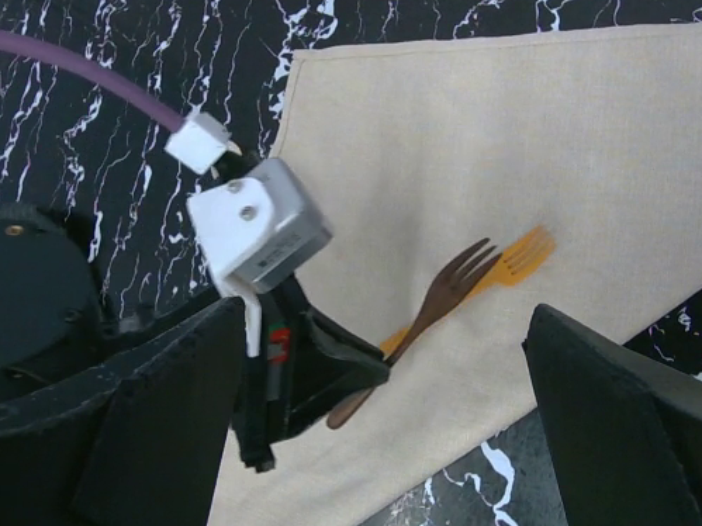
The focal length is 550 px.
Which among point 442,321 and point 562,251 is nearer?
point 562,251

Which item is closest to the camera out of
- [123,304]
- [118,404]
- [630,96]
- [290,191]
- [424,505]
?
[118,404]

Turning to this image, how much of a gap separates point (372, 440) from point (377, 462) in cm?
1.4

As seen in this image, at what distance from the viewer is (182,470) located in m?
0.111

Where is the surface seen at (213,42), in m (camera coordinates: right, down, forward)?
(-0.133, -0.213, 0.533)

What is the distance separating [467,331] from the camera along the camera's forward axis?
36.7 cm

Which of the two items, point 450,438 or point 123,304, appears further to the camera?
point 123,304

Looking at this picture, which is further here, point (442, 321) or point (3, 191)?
point (3, 191)

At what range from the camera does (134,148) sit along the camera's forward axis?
0.561 meters

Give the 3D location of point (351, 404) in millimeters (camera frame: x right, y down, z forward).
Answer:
(0, 86, 342)

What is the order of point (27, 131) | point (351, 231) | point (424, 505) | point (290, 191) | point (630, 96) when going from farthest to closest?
1. point (27, 131)
2. point (351, 231)
3. point (424, 505)
4. point (630, 96)
5. point (290, 191)

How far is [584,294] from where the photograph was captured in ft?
1.105

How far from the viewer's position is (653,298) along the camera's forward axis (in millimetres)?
318

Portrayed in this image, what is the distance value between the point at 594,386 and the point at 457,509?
29.5cm

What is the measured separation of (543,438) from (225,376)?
0.266m

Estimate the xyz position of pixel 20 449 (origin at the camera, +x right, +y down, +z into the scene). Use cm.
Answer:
(-3.7, 2.1, 6.4)

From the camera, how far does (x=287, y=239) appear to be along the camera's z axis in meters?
0.216

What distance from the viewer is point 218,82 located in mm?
520

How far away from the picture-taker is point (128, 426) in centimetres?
8.9

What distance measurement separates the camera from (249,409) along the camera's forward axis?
0.857ft

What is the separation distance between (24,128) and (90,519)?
0.699m

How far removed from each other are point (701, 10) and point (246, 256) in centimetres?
32.9

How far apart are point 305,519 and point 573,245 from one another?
0.268 m
